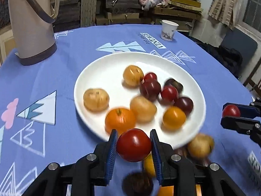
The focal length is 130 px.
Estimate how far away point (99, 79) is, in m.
0.272
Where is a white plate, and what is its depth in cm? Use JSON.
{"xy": [99, 74], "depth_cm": 27.9}
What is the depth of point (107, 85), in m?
0.270
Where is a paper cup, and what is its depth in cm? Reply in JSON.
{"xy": [168, 30], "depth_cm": 48.3}
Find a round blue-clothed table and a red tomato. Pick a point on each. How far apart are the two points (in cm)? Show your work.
Round blue-clothed table: at (28, 87), depth: about 25.2 cm
Red tomato: at (134, 145), depth: about 10.0 cm
Offset across the image: about 28.2 cm
Depth offset = 25.2 - 10.0 = 15.2 cm
Distance = sqrt(offset across the image^2 + depth offset^2) = sqrt(28.2^2 + 15.2^2) = 32.0 cm
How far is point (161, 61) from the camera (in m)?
0.323
